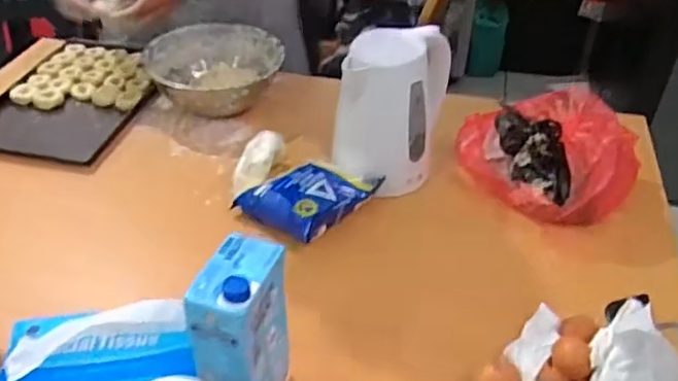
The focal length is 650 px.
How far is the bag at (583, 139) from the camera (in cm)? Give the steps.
Edges: (457, 157), (637, 158)
Physical size: about 26.6 cm
Apparent size = sqrt((637 - 457)^2 + (158 - 157)^2) = 180 px
Distance from the camera = focal length * physical size / apparent size = 650 * 26.6 / 180 = 96.1 cm
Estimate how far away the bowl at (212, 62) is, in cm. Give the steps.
Edges: (141, 56), (283, 62)
Physical size: about 25.5 cm
Apparent size = sqrt((283 - 141)^2 + (62 - 56)^2) = 142 px
Distance from the camera = focal length * physical size / apparent size = 650 * 25.5 / 142 = 116.7 cm
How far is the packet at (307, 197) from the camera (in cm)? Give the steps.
Edges: (231, 208), (384, 176)
Physical size: about 22.4 cm
Apparent size = sqrt((384 - 231)^2 + (208 - 176)^2) = 156 px
Distance from the camera = focal length * physical size / apparent size = 650 * 22.4 / 156 = 93.3 cm
